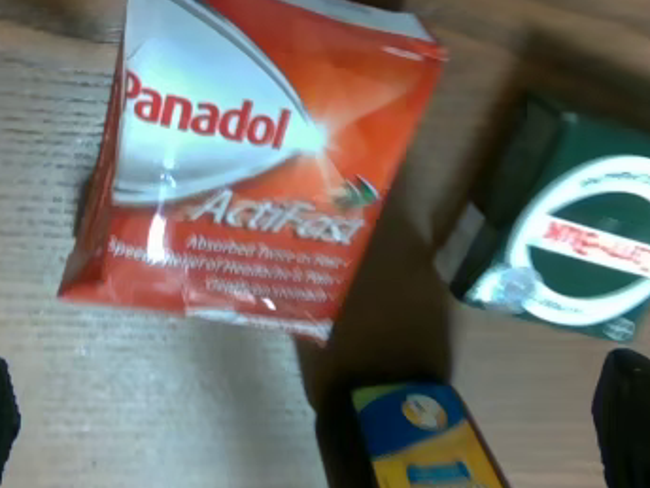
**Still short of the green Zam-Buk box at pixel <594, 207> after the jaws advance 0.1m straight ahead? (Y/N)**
N.

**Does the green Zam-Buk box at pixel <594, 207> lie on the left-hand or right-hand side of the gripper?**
Going by the photo, right.

